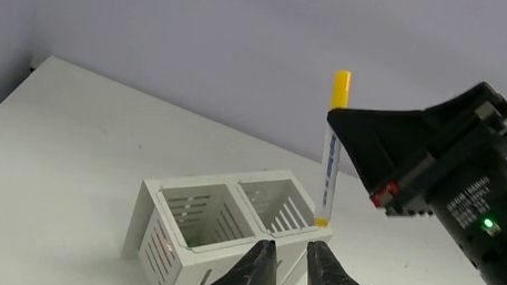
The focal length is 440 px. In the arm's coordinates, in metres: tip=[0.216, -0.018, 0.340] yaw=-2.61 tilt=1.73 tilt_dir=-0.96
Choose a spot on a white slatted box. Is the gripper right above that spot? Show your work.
White slatted box: pixel (194, 226)
Going straight down, the gripper lands: below the picture
Error right in the picture ~ -0.007 m
Error up in the picture ~ 0.266 m
Picture right, in the arm's axes = (cos(yaw), sin(yaw)) = (cos(-2.61), sin(-2.61)) = (-0.862, -0.507)
Picture up, in the arm's axes = (-sin(yaw), cos(yaw)) = (0.507, -0.862)
Move = error right * picture right + error up * picture up = -0.007 * (-0.862, -0.507) + 0.266 * (0.507, -0.862) = (0.141, -0.226) m
New position = tip + move = (0.216, -0.018) + (0.141, -0.226) = (0.357, -0.244) m
Length of the move = sqrt(0.141**2 + (-0.226)**2) = 0.266 m
Lined up (within 0.02 m)? 0.266 >= 0.02, so no
